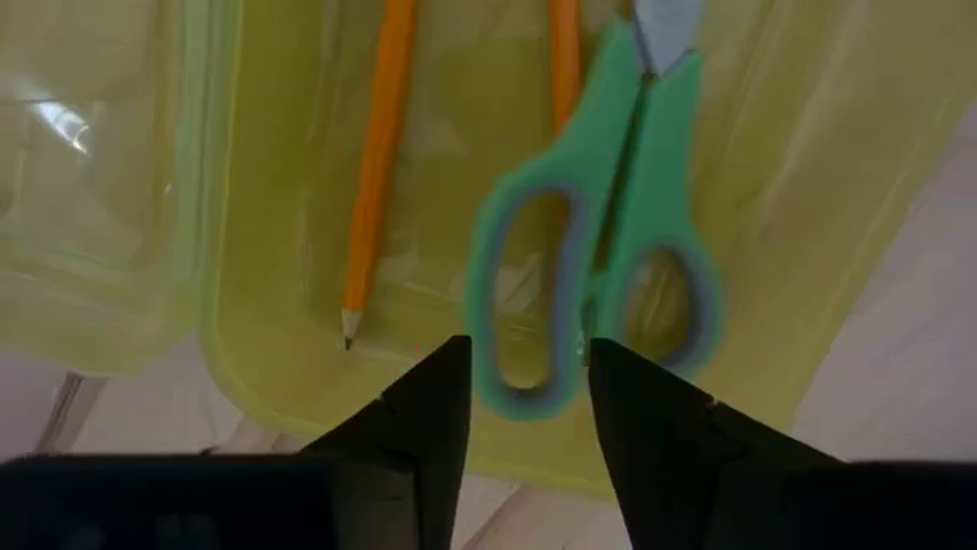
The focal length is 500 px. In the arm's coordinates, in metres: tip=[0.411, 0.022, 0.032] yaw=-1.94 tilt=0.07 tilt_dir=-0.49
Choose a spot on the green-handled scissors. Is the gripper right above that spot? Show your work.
Green-handled scissors: at (603, 260)
Going straight down, the gripper lands at: (528, 324)
Offset right in the picture ~ 0.015 m
Offset up in the picture ~ 0.021 m
Picture right, in the arm's axes = (cos(yaw), sin(yaw)) = (cos(-1.94), sin(-1.94)) = (-0.361, -0.933)
Picture up, in the arm's axes = (-sin(yaw), cos(yaw)) = (0.933, -0.361)
Move = offset right * picture right + offset up * picture up = 0.015 * (-0.361, -0.933) + 0.021 * (0.933, -0.361) = (0.014, -0.022) m
Goal = tip + move = (0.411, 0.022) + (0.014, -0.022) = (0.425, 0.000) m
Distance to move = sqrt(0.014**2 + (-0.022)**2) = 0.026 m
Lined up (within 0.02 m)? 0.026 >= 0.02, so no
